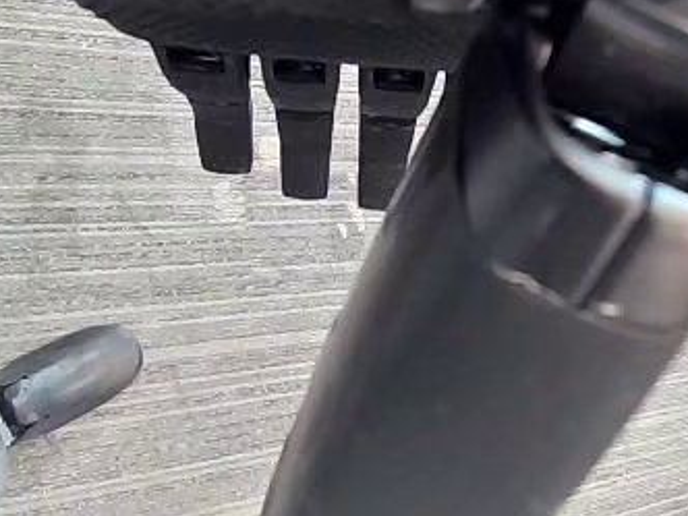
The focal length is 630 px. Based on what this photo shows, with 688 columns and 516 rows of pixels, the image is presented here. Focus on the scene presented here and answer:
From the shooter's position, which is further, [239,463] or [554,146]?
[239,463]

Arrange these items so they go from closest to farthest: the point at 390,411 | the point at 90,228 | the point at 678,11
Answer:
the point at 678,11, the point at 390,411, the point at 90,228

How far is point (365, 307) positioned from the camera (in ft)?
0.24

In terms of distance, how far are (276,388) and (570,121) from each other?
666mm

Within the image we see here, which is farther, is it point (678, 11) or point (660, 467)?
point (660, 467)

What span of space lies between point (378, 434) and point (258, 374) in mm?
634

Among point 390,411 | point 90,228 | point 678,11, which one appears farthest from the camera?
point 90,228

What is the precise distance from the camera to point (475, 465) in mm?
71

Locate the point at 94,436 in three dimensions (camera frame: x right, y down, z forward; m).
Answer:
(-0.238, 0.170, 0.653)

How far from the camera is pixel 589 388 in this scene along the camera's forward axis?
6.3 cm

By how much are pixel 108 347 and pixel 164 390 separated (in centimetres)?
8.0

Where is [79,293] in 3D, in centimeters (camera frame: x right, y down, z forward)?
(-25.5, 3.3, 65.2)

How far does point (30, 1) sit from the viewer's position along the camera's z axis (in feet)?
2.12

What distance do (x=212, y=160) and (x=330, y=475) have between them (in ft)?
0.35

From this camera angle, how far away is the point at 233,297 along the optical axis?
0.69 metres

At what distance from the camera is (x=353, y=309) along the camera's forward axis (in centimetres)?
7.6

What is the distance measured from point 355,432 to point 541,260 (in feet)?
0.11

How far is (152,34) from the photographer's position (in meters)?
0.08

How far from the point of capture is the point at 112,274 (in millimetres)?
660

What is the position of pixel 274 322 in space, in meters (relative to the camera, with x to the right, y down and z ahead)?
(-0.074, 0.069, 0.700)

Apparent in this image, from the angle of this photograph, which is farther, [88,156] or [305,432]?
[88,156]

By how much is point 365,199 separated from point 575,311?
0.12 metres

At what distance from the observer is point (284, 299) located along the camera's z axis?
704mm
